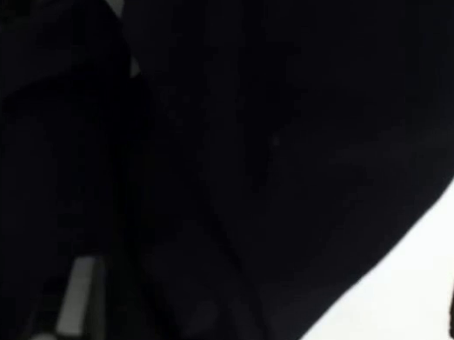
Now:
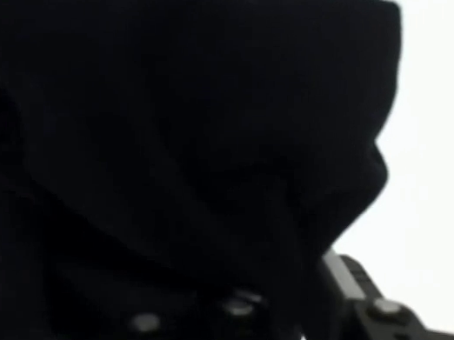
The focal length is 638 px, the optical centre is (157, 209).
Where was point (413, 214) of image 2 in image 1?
[443, 231]
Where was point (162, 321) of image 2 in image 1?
on the gripper
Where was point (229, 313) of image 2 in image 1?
on the gripper
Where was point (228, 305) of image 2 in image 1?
on the gripper
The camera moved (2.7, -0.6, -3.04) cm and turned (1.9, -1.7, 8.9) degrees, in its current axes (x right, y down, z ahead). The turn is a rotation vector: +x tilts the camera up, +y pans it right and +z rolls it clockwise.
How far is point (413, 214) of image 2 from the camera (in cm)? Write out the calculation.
Same point in image 1: (443, 231)
Lens distortion: small
Corrected for the turn = (443, 231) rotated by (-1.9, 1.7, -8.9) degrees = (468, 206)
Parallax in x = 468 - 413 = 55 px
Pixels from centre = 468 - 157 = 311 px
Depth = (focal length * move right - pixels from centre * move ahead) / parallax = (638 * 2.7 - 311 * (-3.04)) / 55 = (1722.6 - (-945.44)) / 55 = 2668.04 / 55 = 48.5 cm
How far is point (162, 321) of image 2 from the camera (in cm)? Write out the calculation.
Same point in image 1: it moves with the camera, so can't triangulate
Estimated depth ~ 12.1 cm
